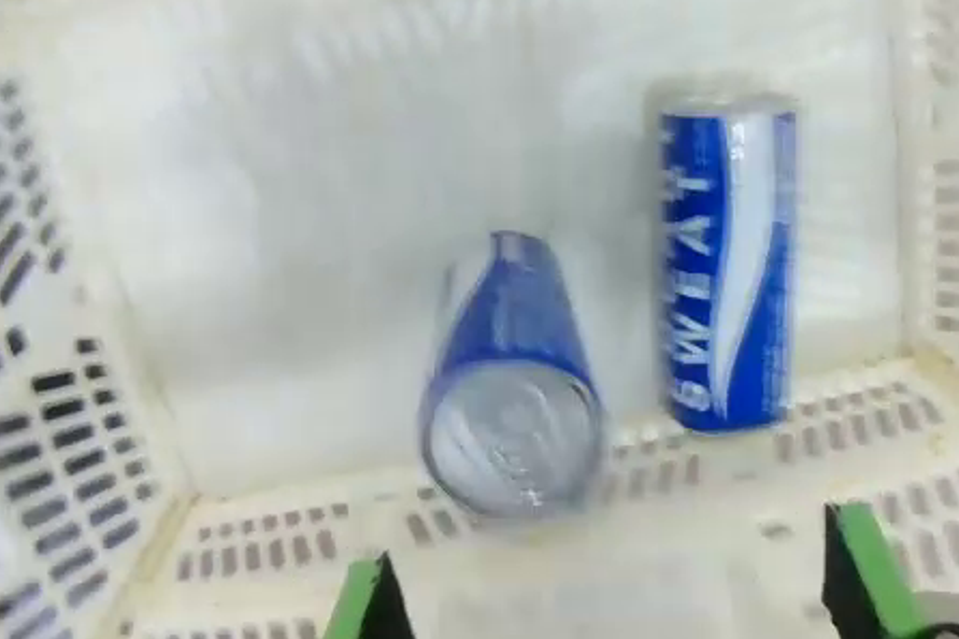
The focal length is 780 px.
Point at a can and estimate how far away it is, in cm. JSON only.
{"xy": [725, 136], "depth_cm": 27.8}
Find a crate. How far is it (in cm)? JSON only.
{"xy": [248, 50], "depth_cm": 27.4}
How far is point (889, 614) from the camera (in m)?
0.110
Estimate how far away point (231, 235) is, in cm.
29.8
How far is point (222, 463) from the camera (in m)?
0.330
